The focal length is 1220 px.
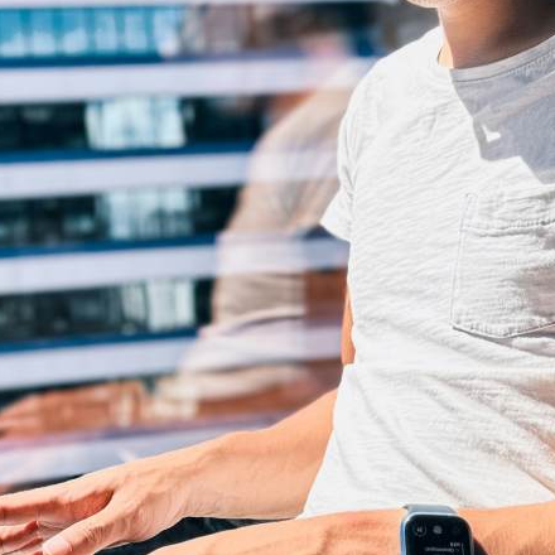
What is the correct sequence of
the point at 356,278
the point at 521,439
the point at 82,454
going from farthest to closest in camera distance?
the point at 82,454 → the point at 356,278 → the point at 521,439

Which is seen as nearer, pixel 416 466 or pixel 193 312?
pixel 416 466

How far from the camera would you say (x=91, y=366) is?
2.57 m

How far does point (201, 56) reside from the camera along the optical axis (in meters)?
2.61

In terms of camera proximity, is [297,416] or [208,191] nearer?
[297,416]

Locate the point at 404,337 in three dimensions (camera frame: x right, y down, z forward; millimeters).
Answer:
(109, 52, 1043)

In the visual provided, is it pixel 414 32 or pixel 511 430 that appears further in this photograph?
pixel 414 32

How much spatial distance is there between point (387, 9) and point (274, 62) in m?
0.26

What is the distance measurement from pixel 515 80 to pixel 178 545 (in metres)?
0.51

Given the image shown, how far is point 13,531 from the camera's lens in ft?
3.48

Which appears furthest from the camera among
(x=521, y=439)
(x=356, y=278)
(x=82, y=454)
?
(x=82, y=454)

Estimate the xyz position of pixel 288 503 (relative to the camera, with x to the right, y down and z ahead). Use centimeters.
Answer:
(1, 23, 124)

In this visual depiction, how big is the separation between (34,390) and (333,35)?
0.95m

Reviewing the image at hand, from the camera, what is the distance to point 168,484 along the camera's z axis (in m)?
1.14

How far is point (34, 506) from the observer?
1.08 meters

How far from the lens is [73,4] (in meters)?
2.61

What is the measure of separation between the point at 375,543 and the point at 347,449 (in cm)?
28

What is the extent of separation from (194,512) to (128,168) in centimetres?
150

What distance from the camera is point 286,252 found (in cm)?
242

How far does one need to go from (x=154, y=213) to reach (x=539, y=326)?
1.74 m

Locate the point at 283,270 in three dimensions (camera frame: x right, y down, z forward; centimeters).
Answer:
(1, -1, 242)

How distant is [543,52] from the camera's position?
1.05m

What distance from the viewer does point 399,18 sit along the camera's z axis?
2.54 metres
